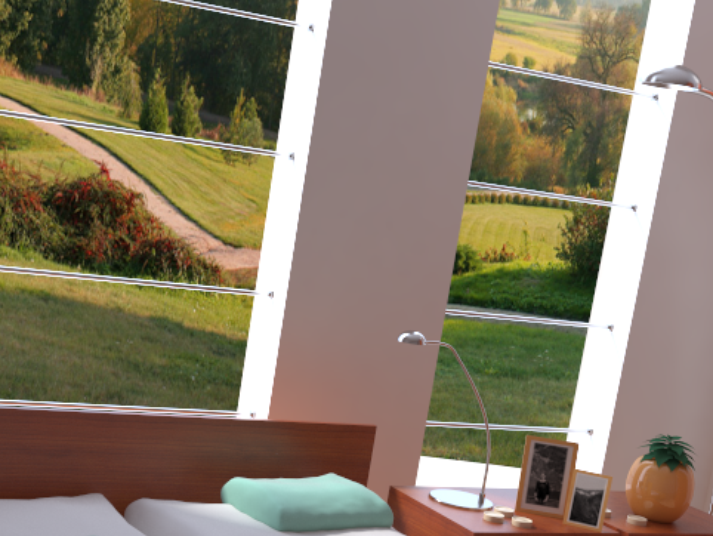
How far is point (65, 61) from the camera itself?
5.22 metres

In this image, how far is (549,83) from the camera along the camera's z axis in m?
5.88

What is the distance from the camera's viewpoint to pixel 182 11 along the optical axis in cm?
540

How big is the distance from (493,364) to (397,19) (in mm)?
2718

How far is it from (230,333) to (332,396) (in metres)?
2.10

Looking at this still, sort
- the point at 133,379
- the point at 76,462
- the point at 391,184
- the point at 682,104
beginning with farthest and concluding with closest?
the point at 133,379 → the point at 682,104 → the point at 391,184 → the point at 76,462

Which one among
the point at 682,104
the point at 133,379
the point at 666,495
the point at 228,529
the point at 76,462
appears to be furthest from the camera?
the point at 133,379

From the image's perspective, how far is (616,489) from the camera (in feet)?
13.7

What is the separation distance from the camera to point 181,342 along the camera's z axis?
18.3 ft

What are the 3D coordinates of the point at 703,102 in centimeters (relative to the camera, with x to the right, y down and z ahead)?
(104, -49, 410)

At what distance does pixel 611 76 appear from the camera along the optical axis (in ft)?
19.4

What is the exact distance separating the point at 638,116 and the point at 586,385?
853mm

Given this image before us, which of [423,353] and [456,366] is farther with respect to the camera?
[456,366]

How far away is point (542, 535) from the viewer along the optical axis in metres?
3.11

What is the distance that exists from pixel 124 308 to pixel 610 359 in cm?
219

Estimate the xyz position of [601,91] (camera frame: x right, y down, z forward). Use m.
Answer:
(1.06, -0.77, 5.92)

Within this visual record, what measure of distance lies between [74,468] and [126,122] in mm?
2611

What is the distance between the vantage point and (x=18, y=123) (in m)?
5.16

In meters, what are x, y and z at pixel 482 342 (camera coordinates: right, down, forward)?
(0.57, 0.34, 5.95)

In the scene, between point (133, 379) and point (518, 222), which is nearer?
point (133, 379)

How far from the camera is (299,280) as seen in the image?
350 cm

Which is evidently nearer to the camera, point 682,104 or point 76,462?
point 76,462

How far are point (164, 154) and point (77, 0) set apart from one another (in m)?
0.70
